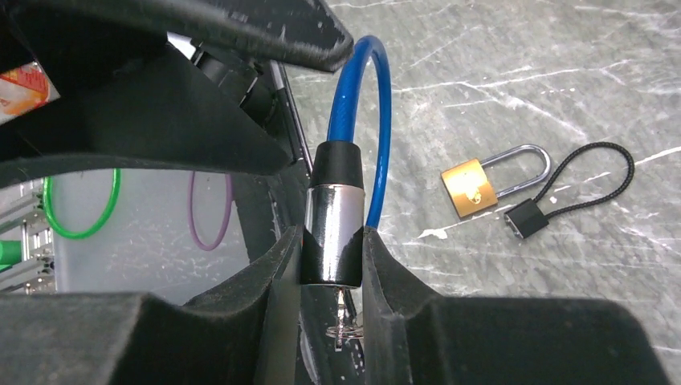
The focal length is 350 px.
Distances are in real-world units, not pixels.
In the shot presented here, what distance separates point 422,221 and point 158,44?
33.6 centimetres

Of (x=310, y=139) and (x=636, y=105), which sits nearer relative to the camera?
(x=636, y=105)

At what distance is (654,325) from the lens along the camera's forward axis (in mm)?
335

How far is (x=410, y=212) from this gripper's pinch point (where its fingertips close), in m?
0.290

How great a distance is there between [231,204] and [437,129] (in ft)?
1.000

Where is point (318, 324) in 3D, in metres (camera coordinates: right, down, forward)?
(-0.036, 0.168, 0.438)

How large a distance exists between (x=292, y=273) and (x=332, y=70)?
0.186 feet

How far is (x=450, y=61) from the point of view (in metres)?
0.441

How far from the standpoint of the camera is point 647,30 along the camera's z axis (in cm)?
37.6

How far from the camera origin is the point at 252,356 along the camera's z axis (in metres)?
0.062

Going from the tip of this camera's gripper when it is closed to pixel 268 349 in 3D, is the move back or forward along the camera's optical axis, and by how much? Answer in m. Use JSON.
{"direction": "back", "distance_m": 0.076}

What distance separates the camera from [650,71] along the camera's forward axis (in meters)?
0.370

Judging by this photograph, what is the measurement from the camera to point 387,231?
43.2 centimetres

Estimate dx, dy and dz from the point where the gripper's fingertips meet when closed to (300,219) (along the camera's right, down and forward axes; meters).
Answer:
(-0.056, 0.020, 0.320)

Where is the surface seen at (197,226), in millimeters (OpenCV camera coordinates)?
(-222, 53, 519)

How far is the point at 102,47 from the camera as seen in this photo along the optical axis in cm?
13.1

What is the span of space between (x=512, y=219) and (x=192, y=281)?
438mm

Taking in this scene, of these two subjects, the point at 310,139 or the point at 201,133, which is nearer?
the point at 201,133

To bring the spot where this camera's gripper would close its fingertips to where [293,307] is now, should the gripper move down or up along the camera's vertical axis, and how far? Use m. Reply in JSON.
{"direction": "down", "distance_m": 0.017}

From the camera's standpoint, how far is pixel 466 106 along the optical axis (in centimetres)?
42.5

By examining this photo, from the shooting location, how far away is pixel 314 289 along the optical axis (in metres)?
0.448

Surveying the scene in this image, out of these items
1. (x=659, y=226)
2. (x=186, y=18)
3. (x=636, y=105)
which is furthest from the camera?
(x=636, y=105)

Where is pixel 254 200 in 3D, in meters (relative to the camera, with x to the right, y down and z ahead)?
(-0.131, 0.013, 0.494)

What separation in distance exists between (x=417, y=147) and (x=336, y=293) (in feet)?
0.689

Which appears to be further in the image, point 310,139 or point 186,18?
point 310,139

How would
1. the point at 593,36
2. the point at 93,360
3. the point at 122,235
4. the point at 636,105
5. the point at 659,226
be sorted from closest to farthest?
1. the point at 93,360
2. the point at 659,226
3. the point at 636,105
4. the point at 593,36
5. the point at 122,235

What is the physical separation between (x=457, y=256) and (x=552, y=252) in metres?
0.099
